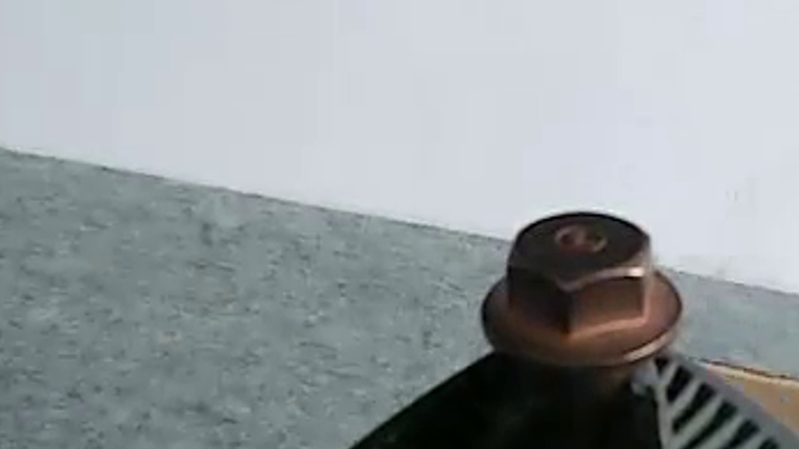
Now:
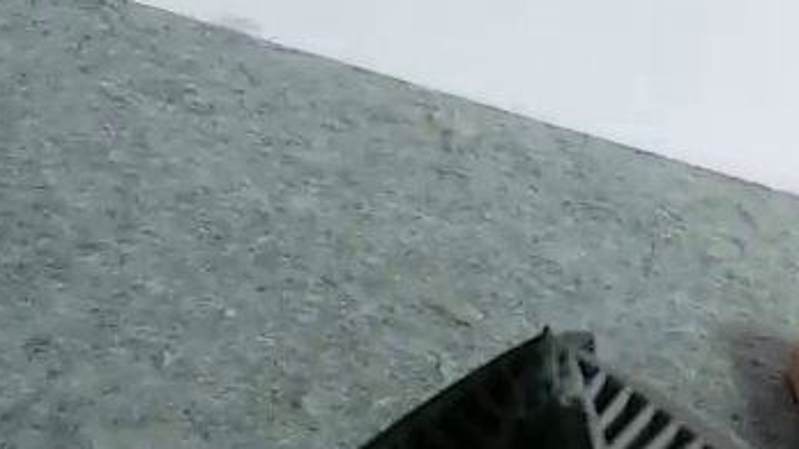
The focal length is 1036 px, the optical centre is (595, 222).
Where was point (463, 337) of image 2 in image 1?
[229, 434]
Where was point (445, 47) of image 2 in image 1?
[199, 138]
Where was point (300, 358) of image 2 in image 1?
out of view
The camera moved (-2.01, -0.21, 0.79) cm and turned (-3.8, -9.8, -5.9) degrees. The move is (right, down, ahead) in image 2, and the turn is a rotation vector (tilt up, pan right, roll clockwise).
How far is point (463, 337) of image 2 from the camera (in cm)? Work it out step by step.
Match in image 1: (229, 434)
Lens distortion: small
Corrected for the turn = (229, 434) rotated by (3.8, 9.8, 5.9) degrees = (406, 328)
Disparity in x = 406 − 463 = -57 px
Pixels from centre = 406 − 595 = -189 px
Depth = (focal length × move right − pixels from centre × move ahead) ÷ disparity = (1036 × (-2.01) − (-189) × 0.79) ÷ (-57) = (-2082.36 − (-149.31)) ÷ (-57) = -1933.05 ÷ (-57) = 33.9 cm
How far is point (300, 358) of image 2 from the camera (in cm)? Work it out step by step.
Match in image 1: out of view, so can't triangulate
Estimated depth ≈ 30.6 cm
